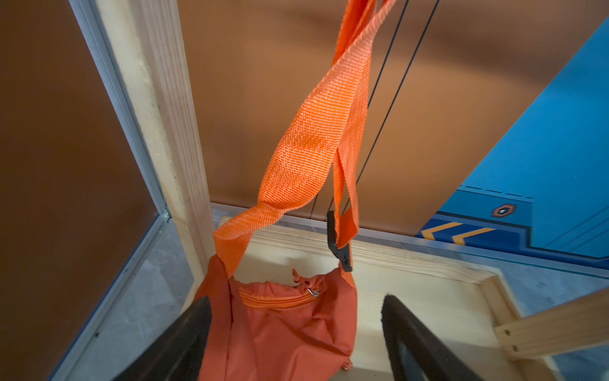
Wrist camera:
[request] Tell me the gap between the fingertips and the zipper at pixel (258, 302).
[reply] 222 mm.
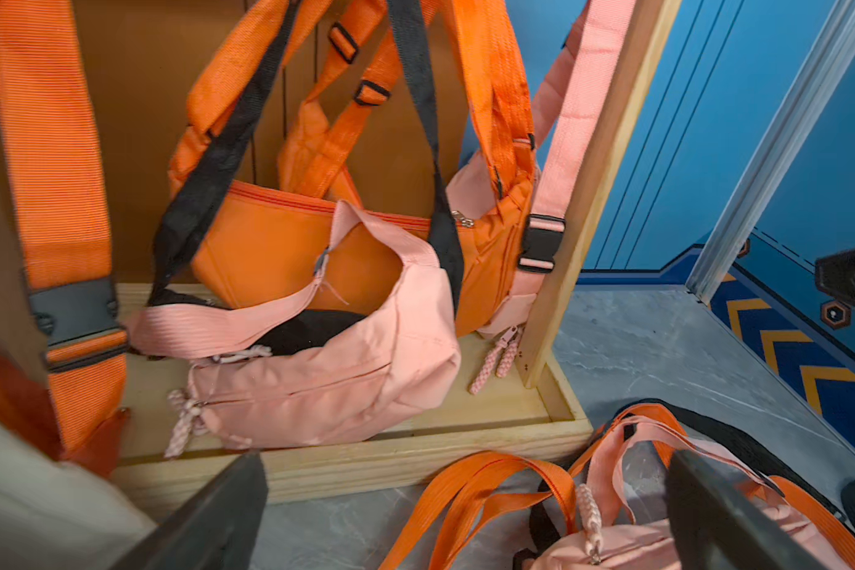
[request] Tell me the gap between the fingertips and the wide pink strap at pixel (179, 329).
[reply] 335 mm.
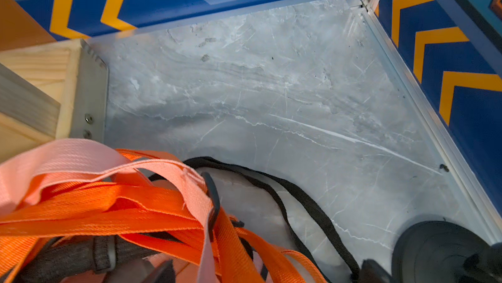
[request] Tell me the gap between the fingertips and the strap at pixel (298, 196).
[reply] 159 mm.
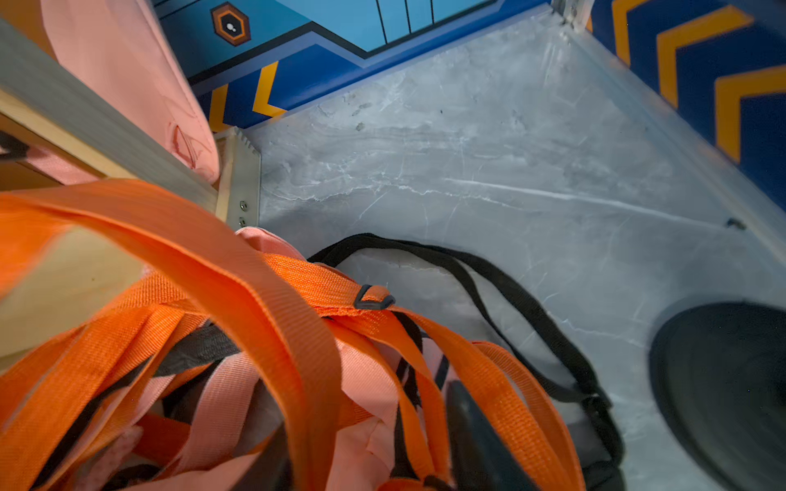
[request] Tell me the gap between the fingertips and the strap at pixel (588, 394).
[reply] 162 mm.
